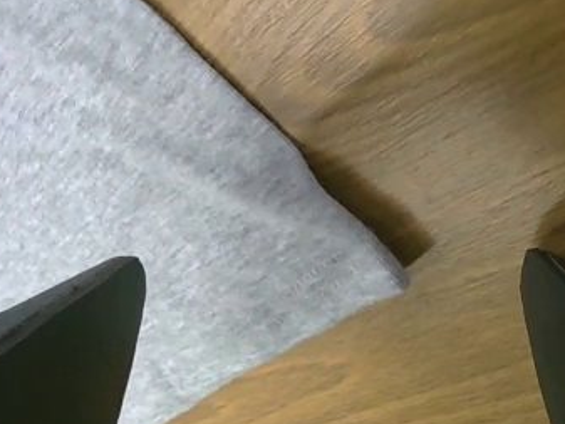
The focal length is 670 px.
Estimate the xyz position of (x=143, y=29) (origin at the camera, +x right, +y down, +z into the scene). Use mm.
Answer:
(-35, -47, 172)

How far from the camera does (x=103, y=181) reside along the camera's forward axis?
0.703 ft

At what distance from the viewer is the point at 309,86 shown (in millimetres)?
156

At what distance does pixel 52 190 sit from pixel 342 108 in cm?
11.9

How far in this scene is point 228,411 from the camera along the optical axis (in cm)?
25.6

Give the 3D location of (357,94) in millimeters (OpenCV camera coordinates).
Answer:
(17, -27, 150)

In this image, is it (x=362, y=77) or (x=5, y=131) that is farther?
(x=5, y=131)

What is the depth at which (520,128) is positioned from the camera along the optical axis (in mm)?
135

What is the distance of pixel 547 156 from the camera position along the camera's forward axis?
5.34 inches

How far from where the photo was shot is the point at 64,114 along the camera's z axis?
205mm

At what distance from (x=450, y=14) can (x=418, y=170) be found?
3.9cm

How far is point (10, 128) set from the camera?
0.22 metres

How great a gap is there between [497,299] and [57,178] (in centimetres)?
14.5

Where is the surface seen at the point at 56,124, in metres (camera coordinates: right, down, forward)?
(-0.069, -0.027, 0.210)

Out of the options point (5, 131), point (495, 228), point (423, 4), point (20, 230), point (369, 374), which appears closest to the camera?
point (423, 4)

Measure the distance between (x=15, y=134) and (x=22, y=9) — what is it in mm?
48

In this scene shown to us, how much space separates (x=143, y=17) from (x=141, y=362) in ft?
0.48

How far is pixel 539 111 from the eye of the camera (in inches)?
5.16

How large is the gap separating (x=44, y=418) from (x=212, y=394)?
0.496 ft

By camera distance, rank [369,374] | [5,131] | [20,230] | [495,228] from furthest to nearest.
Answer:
[20,230] → [5,131] → [369,374] → [495,228]

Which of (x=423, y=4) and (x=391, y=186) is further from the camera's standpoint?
(x=391, y=186)

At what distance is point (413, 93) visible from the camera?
143 millimetres

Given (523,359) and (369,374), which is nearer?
(523,359)
